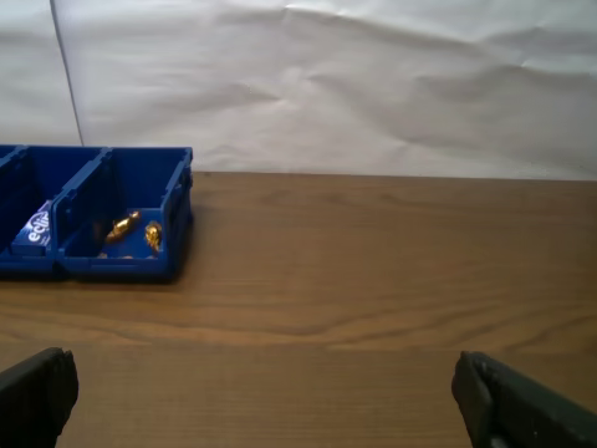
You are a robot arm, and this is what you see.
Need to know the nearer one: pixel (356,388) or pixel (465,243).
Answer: Pixel (356,388)
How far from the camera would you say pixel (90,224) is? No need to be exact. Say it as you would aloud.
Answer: Thirty-nine centimetres
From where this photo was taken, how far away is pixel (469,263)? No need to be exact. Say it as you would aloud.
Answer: Forty-four centimetres
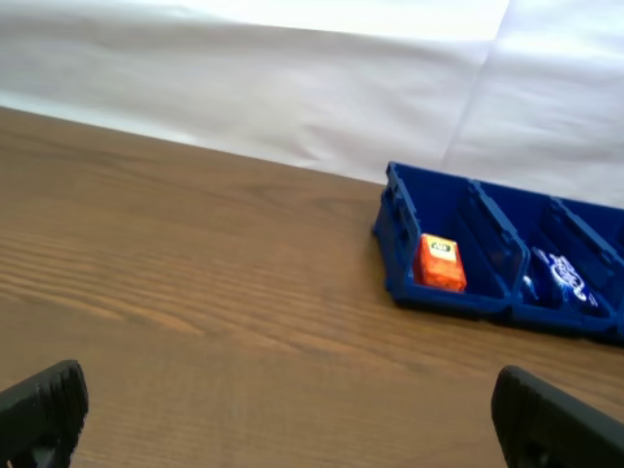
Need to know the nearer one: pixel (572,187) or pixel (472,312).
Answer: Pixel (472,312)
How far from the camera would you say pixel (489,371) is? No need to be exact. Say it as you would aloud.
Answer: Thirty-five centimetres
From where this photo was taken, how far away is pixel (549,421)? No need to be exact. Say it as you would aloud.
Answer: Eight centimetres
